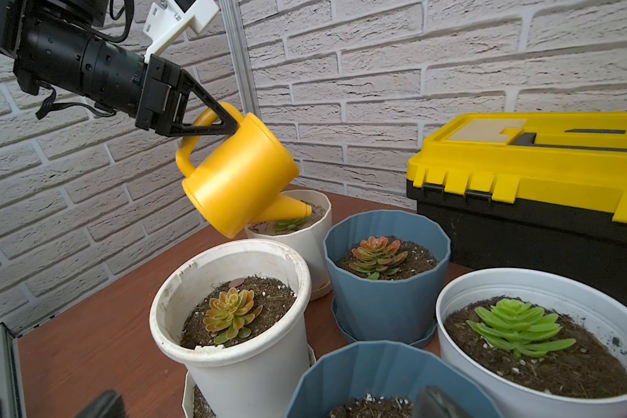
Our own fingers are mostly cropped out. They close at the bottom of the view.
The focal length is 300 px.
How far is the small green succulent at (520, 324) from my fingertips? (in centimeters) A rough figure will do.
25 cm.
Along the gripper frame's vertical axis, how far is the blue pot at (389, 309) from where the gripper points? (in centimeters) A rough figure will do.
12 cm down.
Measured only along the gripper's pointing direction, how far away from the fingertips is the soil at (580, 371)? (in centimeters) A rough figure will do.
10 cm.
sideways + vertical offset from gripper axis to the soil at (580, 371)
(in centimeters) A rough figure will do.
23 cm to the right / 10 cm down.
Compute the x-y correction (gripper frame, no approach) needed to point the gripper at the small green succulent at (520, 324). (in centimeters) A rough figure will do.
20 cm to the right / 8 cm down.
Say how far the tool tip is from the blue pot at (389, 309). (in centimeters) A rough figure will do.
25 cm.
